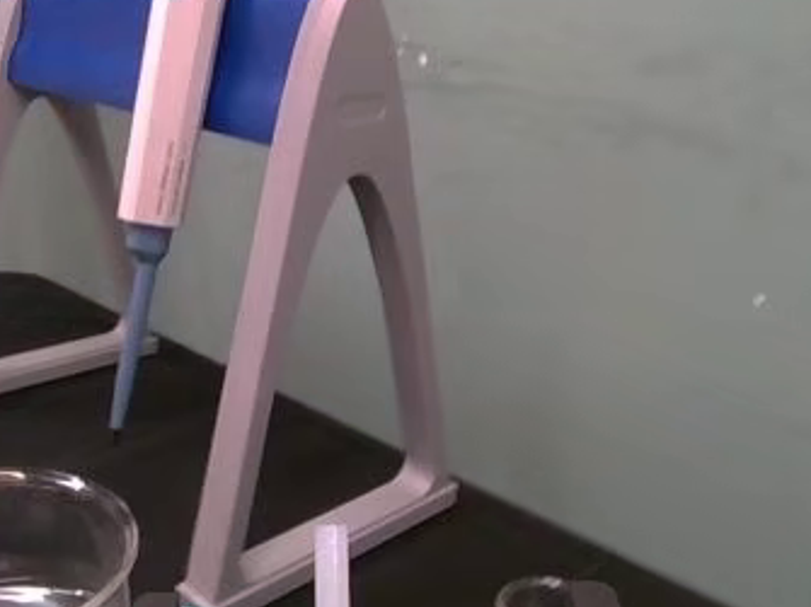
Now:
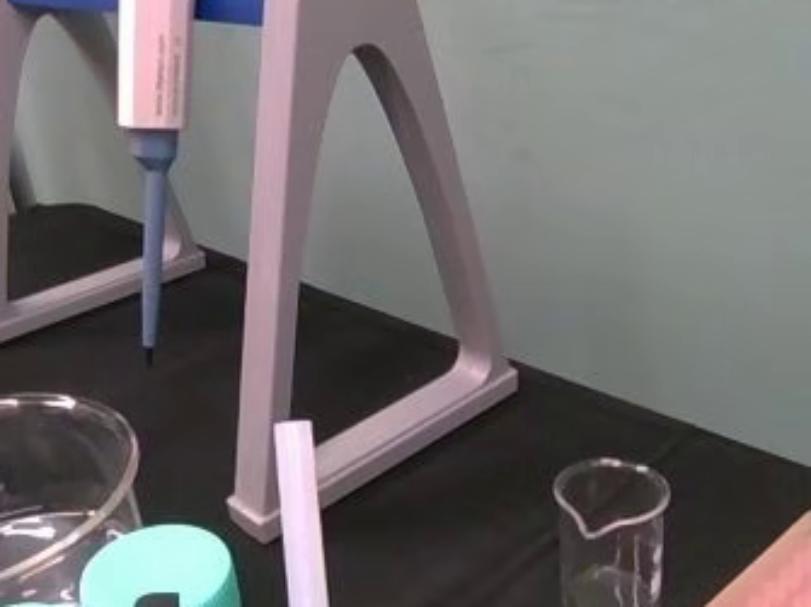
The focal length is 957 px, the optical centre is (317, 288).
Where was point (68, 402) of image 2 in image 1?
[76, 483]
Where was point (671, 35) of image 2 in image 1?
[613, 184]
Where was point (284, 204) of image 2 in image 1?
[272, 311]
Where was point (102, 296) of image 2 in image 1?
[54, 371]
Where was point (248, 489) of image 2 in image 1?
[201, 577]
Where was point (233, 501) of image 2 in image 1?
[184, 588]
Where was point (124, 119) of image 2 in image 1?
[124, 213]
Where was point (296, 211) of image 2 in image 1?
[282, 318]
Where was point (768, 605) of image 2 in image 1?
out of view
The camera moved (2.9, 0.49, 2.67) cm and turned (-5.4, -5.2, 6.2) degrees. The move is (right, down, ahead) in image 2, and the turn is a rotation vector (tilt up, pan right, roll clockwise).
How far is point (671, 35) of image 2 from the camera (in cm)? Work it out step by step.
Match in image 1: (613, 184)
Lens distortion: small
With the camera's turn undone = (613, 184) rotated by (5.4, 5.2, -6.2) degrees = (698, 49)
Parallax in x = 698 - 671 = 27 px
Pixels from centre = 698 - 317 = 381 px
Depth = (focal length * move right - pixels from centre * move ahead) / parallax = (957 * 2.9 - 381 * 2.67) / 27 = (2775.3 - 1017.27) / 27 = 1758.03 / 27 = 65.1 cm
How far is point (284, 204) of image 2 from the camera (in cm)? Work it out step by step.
Match in image 1: (272, 311)
Lens distortion: small
With the camera's turn undone = (272, 311) rotated by (5.4, 5.2, -6.2) degrees = (357, 221)
Parallax in x = 357 - 284 = 73 px
Pixels from centre = 357 - 317 = 40 px
Depth = (focal length * move right - pixels from centre * move ahead) / parallax = (957 * 2.9 - 40 * 2.67) / 73 = (2775.3 - 106.8) / 73 = 2668.5 / 73 = 36.6 cm
